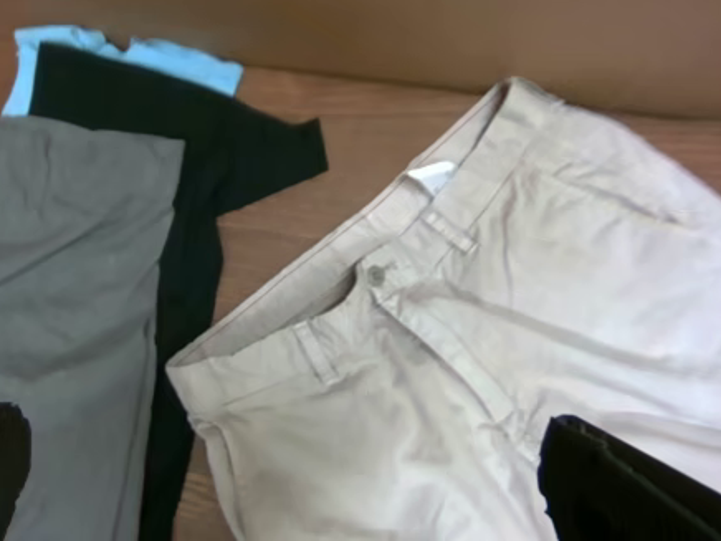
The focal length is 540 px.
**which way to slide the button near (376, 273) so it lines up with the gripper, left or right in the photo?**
left

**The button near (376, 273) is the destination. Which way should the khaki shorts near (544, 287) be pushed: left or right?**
left

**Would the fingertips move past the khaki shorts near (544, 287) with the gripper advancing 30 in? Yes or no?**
yes

